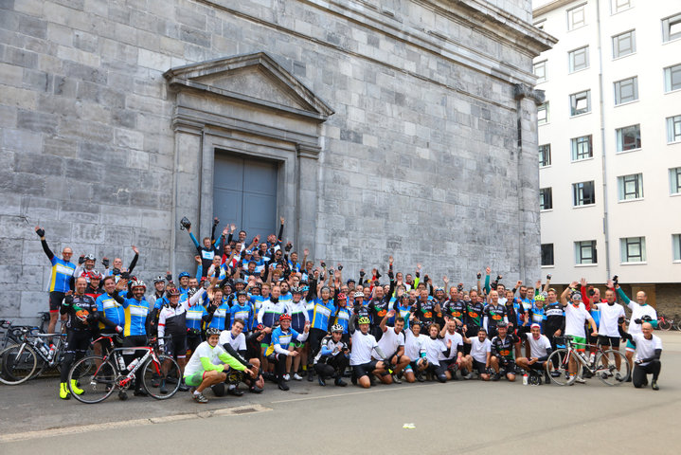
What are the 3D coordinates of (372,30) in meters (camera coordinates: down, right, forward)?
(-5.94, 0.97, 17.53)

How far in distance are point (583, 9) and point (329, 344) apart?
3352 cm

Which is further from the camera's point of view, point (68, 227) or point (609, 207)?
point (609, 207)

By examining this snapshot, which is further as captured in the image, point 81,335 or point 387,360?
point 387,360

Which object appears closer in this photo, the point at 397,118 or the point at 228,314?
the point at 228,314

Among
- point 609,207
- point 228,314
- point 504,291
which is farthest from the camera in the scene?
point 609,207

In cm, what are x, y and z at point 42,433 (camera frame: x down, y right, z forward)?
(249, -361, 701)

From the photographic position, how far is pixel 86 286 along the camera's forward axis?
9984 mm

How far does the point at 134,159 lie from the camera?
1281 centimetres

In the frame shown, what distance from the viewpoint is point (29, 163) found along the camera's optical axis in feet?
37.8

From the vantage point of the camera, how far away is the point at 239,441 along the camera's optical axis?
6727 mm

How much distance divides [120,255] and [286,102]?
228 inches

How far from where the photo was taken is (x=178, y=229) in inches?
517

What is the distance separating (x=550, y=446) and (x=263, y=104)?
1073 centimetres

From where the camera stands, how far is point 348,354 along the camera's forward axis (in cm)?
1149

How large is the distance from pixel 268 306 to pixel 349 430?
180 inches

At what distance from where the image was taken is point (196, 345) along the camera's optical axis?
1072 cm

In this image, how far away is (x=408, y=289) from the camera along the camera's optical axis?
1515cm

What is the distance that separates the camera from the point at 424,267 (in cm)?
1802

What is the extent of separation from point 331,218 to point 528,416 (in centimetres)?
870

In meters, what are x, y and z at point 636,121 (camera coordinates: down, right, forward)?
(-5.98, 16.73, 32.84)

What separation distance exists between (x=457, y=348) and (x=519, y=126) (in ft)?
38.9

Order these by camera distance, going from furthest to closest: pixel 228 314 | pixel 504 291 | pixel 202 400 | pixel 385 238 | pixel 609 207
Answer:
pixel 609 207, pixel 385 238, pixel 504 291, pixel 228 314, pixel 202 400
